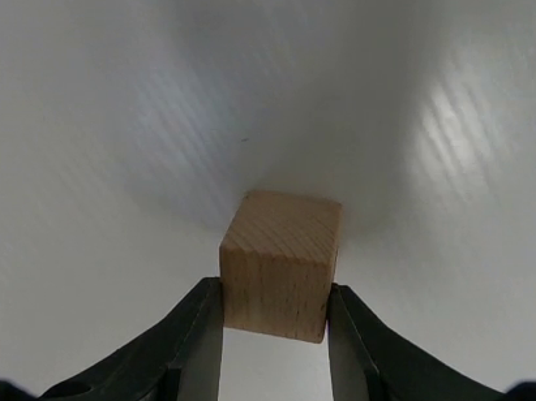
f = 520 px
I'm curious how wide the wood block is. Something like 3.0 cm.
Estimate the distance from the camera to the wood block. About 13.3 cm.
